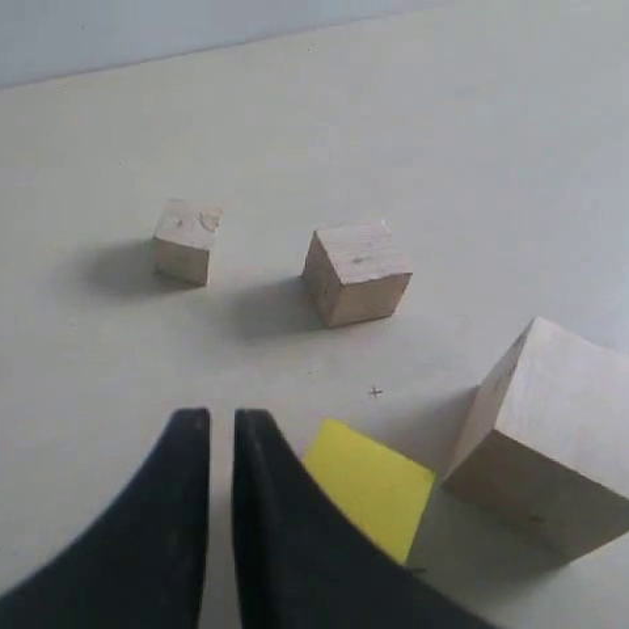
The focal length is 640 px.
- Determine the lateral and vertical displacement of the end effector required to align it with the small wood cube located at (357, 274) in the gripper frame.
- The alignment correction needed for the small wood cube located at (357, 274) in the end effector's frame is 83 mm right and 63 mm down.
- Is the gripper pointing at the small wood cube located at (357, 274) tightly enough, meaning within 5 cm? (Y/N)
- N.
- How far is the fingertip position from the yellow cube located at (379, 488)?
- The yellow cube located at (379, 488) is 210 mm away.
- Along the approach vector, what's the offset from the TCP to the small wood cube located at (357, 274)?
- Roughly 281 mm.
